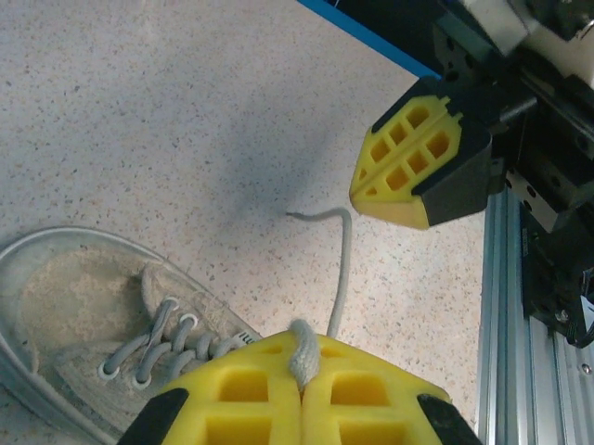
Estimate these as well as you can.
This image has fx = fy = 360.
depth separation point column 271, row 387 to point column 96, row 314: 12cm
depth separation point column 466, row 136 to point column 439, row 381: 13cm
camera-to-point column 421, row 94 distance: 17cm
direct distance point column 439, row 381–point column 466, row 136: 21cm
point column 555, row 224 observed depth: 17cm
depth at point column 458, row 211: 18cm
